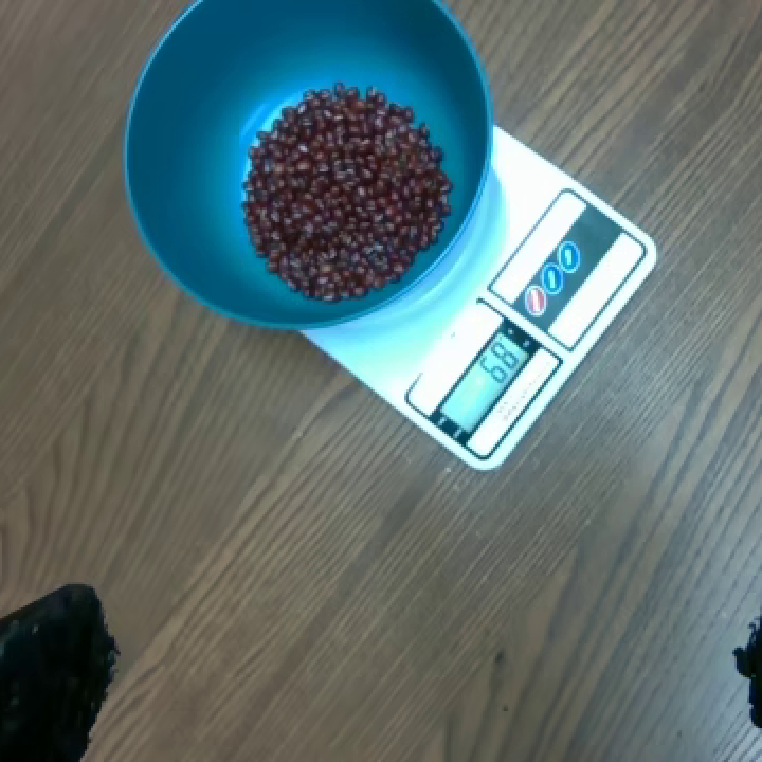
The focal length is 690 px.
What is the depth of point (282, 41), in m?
0.34
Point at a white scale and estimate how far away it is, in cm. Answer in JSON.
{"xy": [468, 352], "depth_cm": 36.4}
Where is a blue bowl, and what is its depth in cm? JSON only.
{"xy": [257, 51], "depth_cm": 34.0}
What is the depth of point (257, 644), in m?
0.39
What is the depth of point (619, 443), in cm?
36.8
